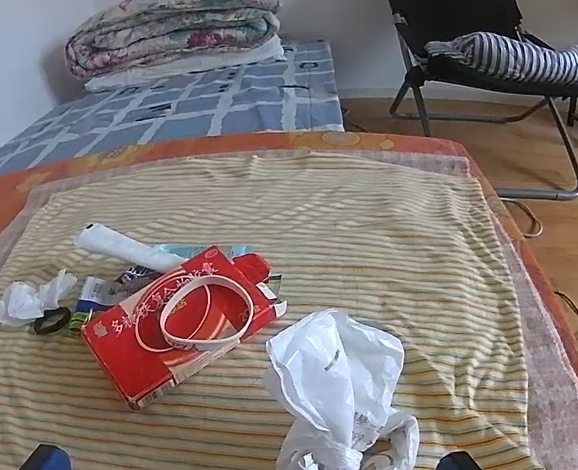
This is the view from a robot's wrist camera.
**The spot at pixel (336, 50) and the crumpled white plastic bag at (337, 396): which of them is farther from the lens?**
spot at pixel (336, 50)

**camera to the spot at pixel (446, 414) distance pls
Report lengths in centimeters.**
27.6

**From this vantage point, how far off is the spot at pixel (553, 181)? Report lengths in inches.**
47.7

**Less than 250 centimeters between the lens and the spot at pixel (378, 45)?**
yes

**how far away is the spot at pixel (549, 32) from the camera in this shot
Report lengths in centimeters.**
154.3

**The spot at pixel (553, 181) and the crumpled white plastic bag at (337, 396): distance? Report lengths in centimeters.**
131.4

